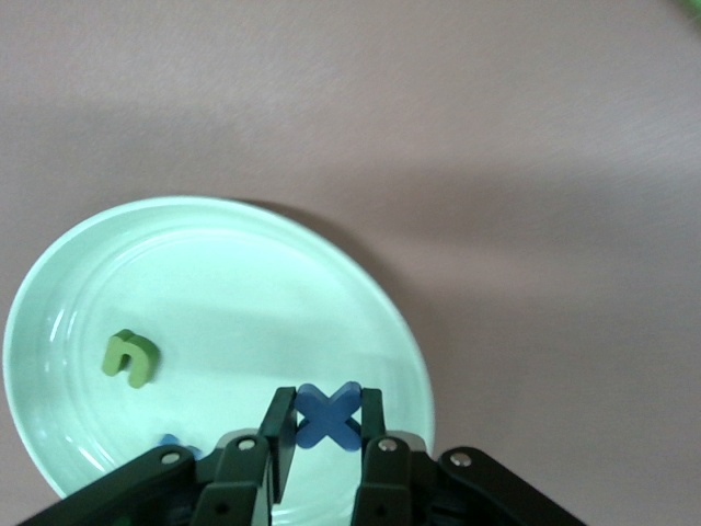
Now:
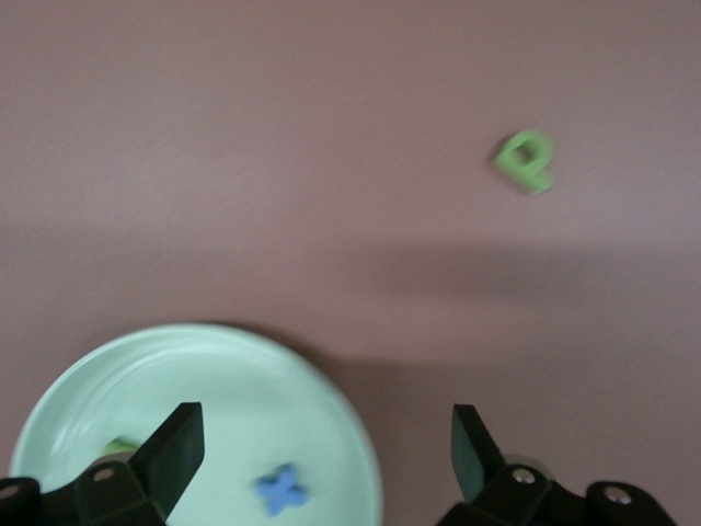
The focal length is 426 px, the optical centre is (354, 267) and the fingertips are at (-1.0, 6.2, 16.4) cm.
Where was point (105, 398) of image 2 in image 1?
[109, 282]
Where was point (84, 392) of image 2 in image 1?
[83, 273]
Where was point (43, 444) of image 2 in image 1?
[38, 327]
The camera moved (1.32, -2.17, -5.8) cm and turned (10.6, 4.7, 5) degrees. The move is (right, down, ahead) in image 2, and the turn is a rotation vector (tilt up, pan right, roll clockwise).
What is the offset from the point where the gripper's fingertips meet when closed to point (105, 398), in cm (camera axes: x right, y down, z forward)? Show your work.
In image 1: (109, 282)
Lens distortion: small
Without the rotation = (109, 282) rotated by (-10.6, -4.7, -5) degrees = (58, 390)
Shift in x = 58 - 105 = -47 px
Pixels from centre = 58 - 354 = -296 px
Depth = (focal length × move right - pixels from centre × move ahead) / shift = (426 × 1.32 - (-296) × (-5.8)) / (-47) = (562.32 - 1716.8) / (-47) = -1154.48 / (-47) = 24.6 cm
Right of the camera ≈ -14.5 cm
Down from the camera ≈ 7.7 cm
Offset = (right, down, depth) - fingertips = (-14.5, 7.7, 24.6) - (-1.0, 6.2, 16.4) = (-13.5, 1.5, 8.2) cm
Would the fingertips close on that exact spot? no
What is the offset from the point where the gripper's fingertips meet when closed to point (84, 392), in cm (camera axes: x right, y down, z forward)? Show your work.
In image 1: (83, 273)
Lens distortion: small
Without the rotation = (83, 273) rotated by (-10.6, -4.7, -5) degrees = (28, 383)
Shift in x = 28 - 84 = -56 px
Pixels from centre = 28 - 354 = -326 px
Depth = (focal length × move right - pixels from centre × move ahead) / shift = (426 × 1.32 - (-326) × (-5.8)) / (-56) = (562.32 - 1890.8) / (-56) = -1328.48 / (-56) = 23.7 cm
Right of the camera ≈ -15.1 cm
Down from the camera ≈ 7.1 cm
Offset = (right, down, depth) - fingertips = (-15.1, 7.1, 23.7) - (-1.0, 6.2, 16.4) = (-14.1, 0.9, 7.3) cm
Would the fingertips close on that exact spot? no
